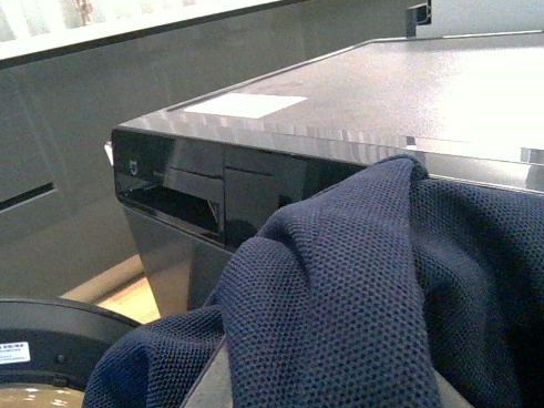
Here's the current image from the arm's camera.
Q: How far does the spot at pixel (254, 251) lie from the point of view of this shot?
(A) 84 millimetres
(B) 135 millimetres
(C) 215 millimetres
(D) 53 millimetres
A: (A)
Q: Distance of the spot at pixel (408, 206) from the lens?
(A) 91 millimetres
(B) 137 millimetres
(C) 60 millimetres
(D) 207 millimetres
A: (A)
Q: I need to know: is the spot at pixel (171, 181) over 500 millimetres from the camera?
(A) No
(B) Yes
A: (A)
